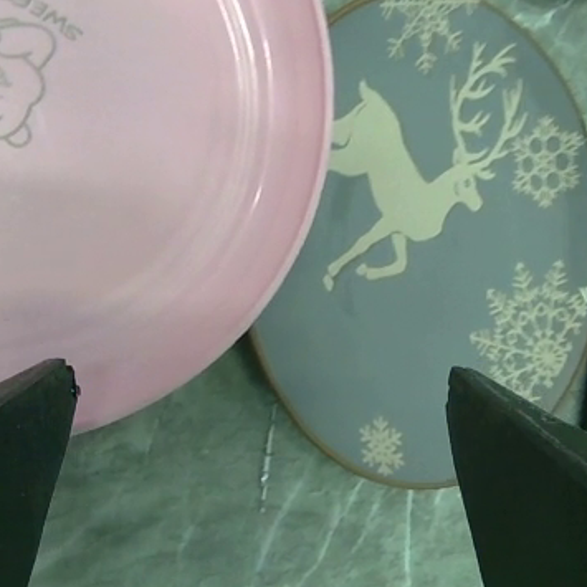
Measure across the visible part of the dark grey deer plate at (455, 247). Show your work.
Real span ≈ 21.2 cm
Opposite edges: (385, 481), (504, 16)
Span in pixels = √((504 - 385)² + (481 - 16)²) = 480 px
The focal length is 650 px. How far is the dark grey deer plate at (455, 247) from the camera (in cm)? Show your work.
Depth = focal length × real span / span in pixels = 650 × 21.2 / 480 = 28.7 cm
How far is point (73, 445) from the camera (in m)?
0.224
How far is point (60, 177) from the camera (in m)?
0.187
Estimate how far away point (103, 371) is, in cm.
18.4
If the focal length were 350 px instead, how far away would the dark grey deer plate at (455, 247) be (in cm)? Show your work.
Depth = focal length × real span / span in pixels = 350 × 21.2 / 480 = 15.5 cm
